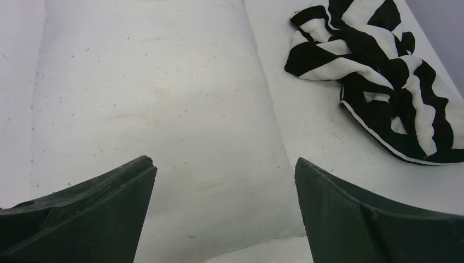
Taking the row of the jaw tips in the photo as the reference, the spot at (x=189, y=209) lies below it.
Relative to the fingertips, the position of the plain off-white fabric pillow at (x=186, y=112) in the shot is higher.
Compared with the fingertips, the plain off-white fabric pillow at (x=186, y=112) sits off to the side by 39 millimetres to the left.
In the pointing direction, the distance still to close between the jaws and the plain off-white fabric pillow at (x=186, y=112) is 79 millimetres.
